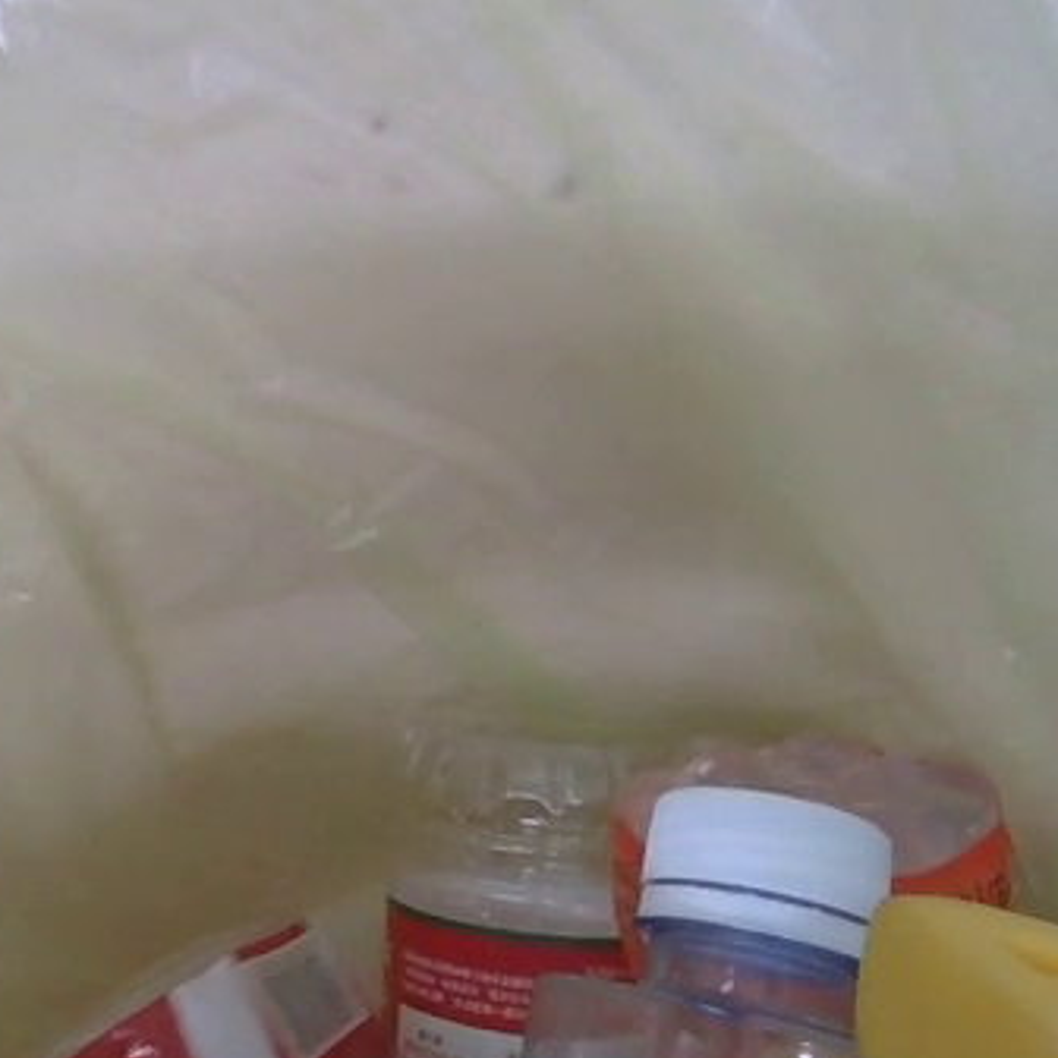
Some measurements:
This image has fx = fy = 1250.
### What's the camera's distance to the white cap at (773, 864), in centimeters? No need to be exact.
16 centimeters

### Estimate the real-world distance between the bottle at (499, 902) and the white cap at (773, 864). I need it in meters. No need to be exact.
0.09 meters

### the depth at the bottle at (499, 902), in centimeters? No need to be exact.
24 centimeters

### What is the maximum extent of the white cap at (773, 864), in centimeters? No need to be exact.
3 centimeters

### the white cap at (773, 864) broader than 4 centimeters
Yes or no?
no

